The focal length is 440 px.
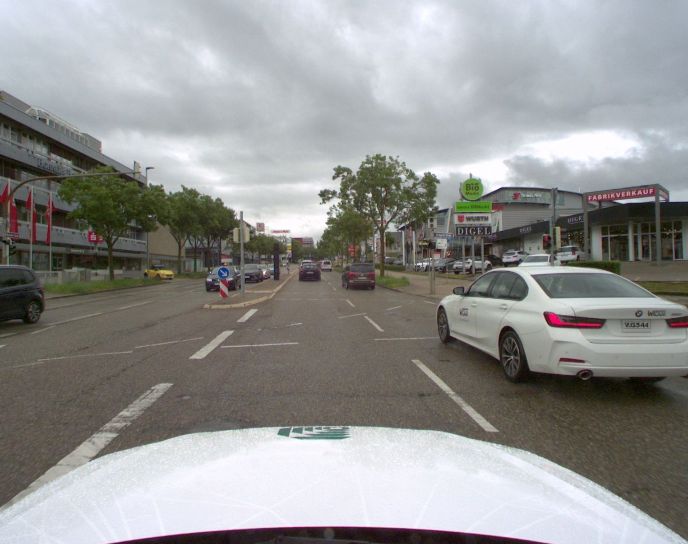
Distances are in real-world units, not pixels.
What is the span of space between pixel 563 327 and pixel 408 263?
177 feet

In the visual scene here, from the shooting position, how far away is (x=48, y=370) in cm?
604

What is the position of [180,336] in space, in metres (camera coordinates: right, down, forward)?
(-3.51, 1.35, 9.03)

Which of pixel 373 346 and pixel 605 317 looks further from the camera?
pixel 373 346

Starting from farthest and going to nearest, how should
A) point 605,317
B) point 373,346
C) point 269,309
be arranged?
point 269,309 → point 373,346 → point 605,317

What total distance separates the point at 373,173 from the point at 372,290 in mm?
11584

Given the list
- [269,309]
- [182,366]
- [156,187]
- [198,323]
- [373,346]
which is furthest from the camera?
[156,187]

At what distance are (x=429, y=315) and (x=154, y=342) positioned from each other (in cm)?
772

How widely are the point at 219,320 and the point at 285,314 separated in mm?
2149

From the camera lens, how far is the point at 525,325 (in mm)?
5317

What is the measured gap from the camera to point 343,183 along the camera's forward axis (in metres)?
33.3

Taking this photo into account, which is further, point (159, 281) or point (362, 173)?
point (159, 281)

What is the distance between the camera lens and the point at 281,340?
8792mm

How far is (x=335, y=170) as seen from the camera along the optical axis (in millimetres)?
35698

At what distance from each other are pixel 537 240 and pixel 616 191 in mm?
17966

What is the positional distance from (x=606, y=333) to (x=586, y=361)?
334 millimetres

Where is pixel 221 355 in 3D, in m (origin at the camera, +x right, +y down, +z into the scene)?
(-2.09, 1.37, 7.22)

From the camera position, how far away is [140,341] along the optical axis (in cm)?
835

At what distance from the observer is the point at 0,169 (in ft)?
131

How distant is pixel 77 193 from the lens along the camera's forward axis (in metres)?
29.9

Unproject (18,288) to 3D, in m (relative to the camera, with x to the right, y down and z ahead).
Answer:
(-8.81, 0.44, 11.07)

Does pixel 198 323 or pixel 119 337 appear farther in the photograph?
pixel 198 323

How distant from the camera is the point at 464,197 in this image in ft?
123
